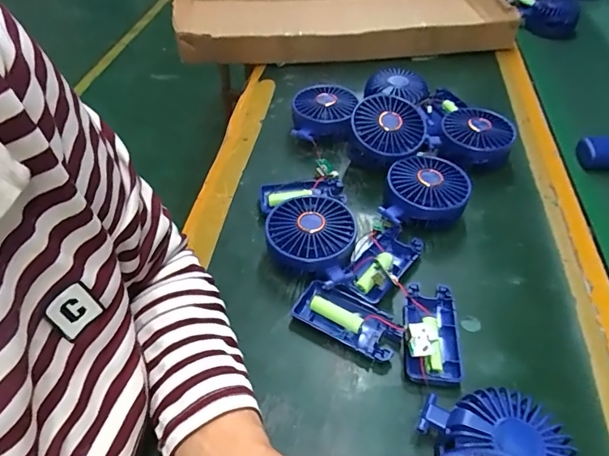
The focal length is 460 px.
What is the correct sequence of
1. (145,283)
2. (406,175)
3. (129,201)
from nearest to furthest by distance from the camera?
(129,201) < (145,283) < (406,175)

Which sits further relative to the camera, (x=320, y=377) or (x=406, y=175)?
(x=406, y=175)

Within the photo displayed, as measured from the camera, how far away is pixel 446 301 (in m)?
0.41

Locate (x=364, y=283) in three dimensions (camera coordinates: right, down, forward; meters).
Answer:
(0.056, 0.052, 0.423)

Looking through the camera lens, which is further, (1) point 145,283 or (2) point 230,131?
(2) point 230,131

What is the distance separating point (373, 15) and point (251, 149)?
0.49 meters

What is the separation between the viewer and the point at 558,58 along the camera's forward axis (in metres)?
0.78

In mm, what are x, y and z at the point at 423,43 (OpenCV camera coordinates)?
(187, -292, 714)

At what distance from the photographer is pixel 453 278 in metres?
0.45

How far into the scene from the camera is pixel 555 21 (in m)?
0.86

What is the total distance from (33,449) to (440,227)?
15.45 inches

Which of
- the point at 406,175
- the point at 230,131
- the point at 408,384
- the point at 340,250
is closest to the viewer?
the point at 408,384

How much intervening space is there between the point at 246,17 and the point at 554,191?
2.305 ft

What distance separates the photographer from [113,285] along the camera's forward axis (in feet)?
0.84

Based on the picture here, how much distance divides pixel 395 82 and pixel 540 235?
0.28 meters

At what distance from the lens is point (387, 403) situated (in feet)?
1.17

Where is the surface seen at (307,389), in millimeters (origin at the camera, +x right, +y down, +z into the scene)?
(2, 130, 365)

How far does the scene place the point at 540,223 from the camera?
498 mm

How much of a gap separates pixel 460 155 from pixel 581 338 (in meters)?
0.24

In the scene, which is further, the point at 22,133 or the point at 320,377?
the point at 320,377

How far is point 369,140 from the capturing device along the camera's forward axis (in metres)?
0.53

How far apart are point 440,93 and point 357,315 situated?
407mm

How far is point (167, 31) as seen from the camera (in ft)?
8.45
